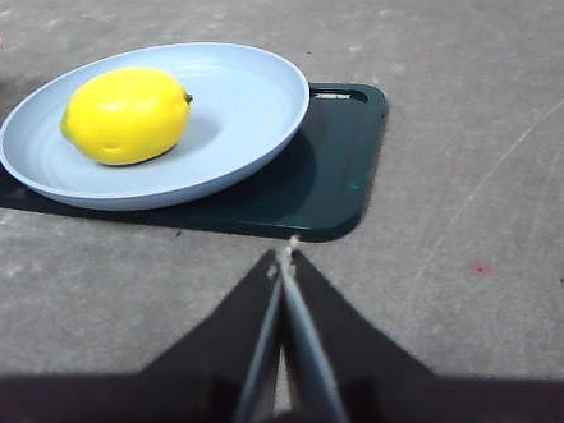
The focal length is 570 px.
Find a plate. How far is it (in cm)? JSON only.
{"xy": [251, 93], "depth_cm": 41.7}
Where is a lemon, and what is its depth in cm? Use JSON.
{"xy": [125, 116], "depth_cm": 33.6}
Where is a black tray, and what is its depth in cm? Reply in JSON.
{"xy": [311, 192], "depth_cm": 33.5}
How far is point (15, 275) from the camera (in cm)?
30.7
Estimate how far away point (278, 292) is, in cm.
10.8
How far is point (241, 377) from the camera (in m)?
0.078
